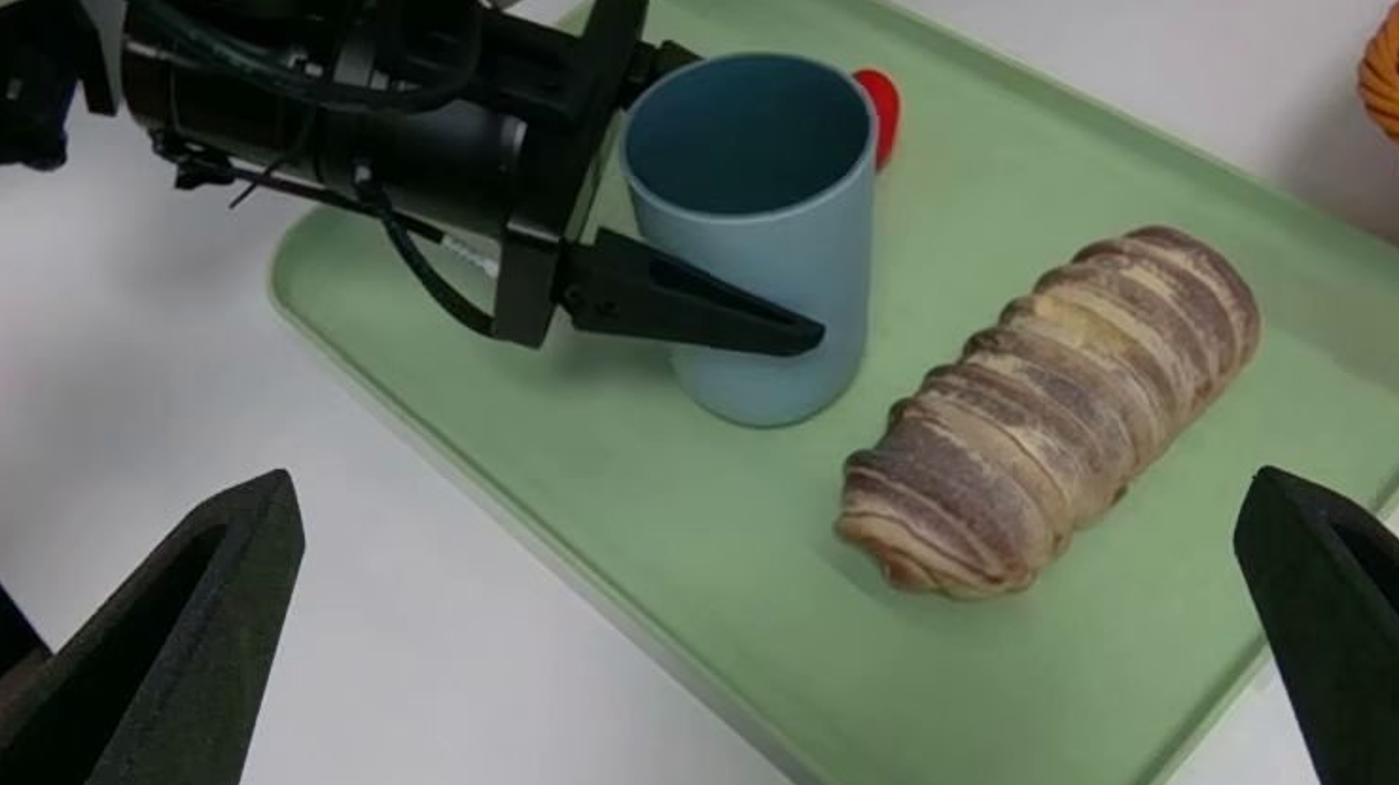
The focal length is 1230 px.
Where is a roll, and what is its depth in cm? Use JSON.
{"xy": [1049, 411], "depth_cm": 36.0}
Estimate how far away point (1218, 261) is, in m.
0.384
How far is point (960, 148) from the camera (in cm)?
47.1
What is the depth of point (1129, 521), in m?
0.385
